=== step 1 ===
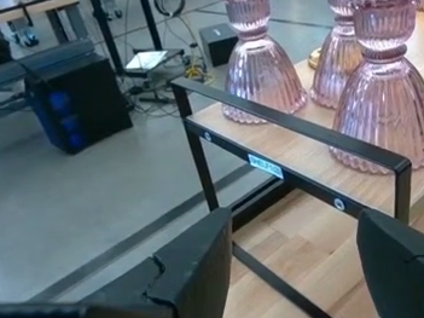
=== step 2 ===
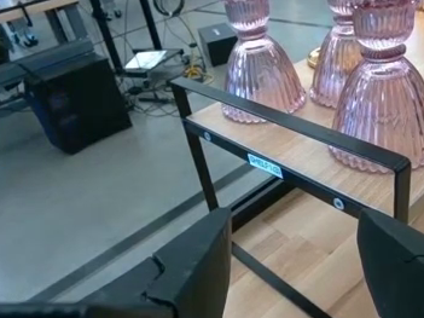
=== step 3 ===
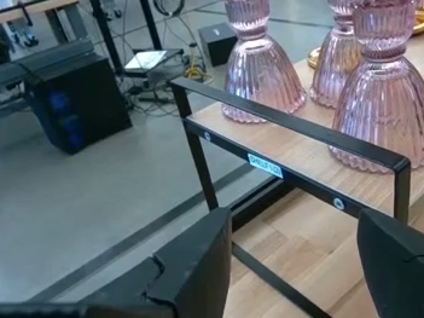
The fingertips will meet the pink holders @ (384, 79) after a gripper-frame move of 6.1 cm to the right, 2.0 cm up and 13.1 cm forward.
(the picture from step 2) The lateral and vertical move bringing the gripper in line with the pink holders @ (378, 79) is 5.8 cm to the right and 2.0 cm up.
